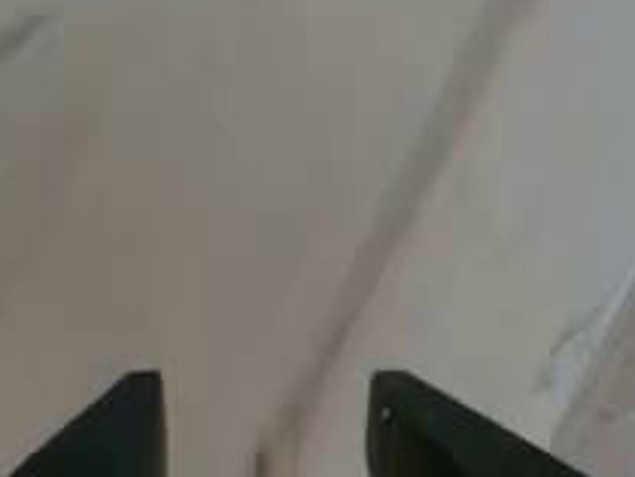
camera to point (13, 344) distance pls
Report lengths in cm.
14.5 cm
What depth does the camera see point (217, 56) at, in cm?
14.9 cm
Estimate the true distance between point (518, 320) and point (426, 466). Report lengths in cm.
8.9 cm
